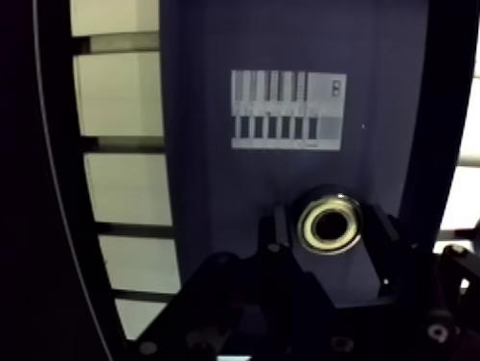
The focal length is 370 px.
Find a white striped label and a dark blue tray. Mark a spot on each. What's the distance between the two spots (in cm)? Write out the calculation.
White striped label: pixel (288, 109), depth ~ 15.9 cm
Dark blue tray: pixel (205, 144), depth ~ 16.4 cm
Gap across the image ~ 4.0 cm
Depth gap = 16.4 - 15.9 = 0.5 cm
Straight-line distance = sqrt(gap across the image**2 + depth gap**2) = sqrt(4.0**2 + 0.5**2) = 4.0 cm
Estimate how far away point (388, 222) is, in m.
0.15
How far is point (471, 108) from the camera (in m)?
0.17
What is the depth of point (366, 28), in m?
0.14
